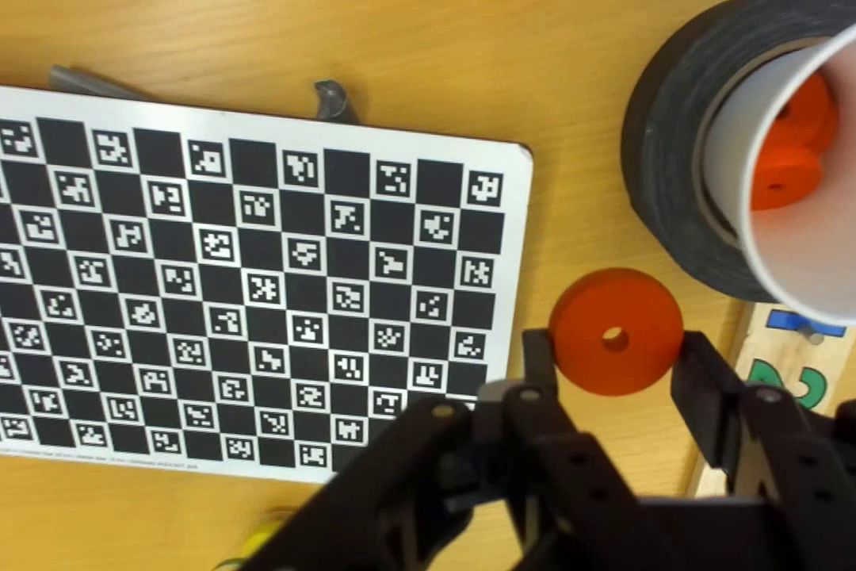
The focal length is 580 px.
The round orange block @ (614, 318) has a width of 36 mm.
The checkered board and the round orange block @ (614, 318) differ in depth, and the closer of them is the round orange block.
